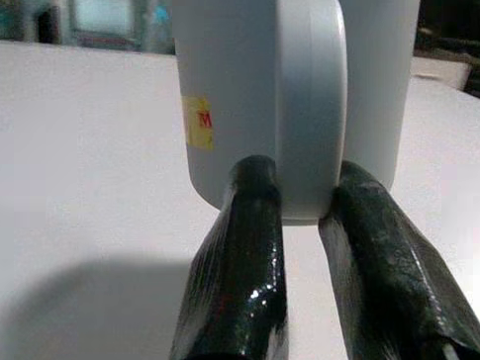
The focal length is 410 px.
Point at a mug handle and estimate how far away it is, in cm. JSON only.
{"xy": [309, 99], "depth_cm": 7.8}
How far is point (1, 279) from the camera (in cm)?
19.1
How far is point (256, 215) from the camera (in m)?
0.073
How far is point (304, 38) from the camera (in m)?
0.080
